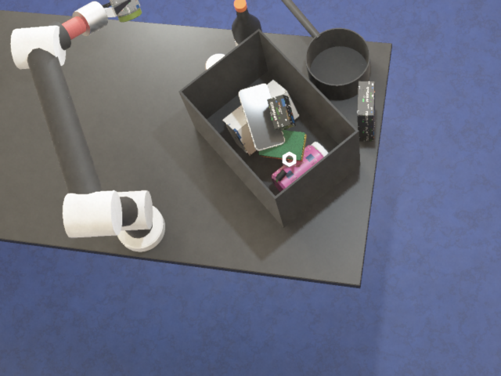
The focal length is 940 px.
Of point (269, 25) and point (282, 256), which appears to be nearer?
point (282, 256)

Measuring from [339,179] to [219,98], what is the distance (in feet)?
1.275

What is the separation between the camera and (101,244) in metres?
2.455

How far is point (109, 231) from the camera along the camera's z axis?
197.6cm

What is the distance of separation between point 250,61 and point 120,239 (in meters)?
0.573

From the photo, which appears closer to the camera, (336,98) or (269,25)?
(336,98)

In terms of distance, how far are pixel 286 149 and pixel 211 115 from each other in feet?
0.965

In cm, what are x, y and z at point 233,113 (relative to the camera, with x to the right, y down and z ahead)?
(-4.4, -19.4, 243.1)

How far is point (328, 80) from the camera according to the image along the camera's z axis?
253.2 centimetres

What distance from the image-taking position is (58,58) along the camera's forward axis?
2.222 m

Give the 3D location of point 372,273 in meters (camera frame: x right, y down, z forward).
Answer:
(0.427, 0.301, 3.287)

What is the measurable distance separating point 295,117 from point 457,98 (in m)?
1.201

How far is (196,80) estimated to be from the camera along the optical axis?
7.676 ft

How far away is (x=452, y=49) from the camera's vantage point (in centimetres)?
354.7

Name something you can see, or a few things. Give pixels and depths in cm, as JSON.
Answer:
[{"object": "box", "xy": [281, 112], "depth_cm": 228.0}, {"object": "pot", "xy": [334, 59], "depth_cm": 255.2}]

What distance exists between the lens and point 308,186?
7.524 feet

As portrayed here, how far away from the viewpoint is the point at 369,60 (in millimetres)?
2436

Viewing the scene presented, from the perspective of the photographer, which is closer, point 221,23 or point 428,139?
point 428,139
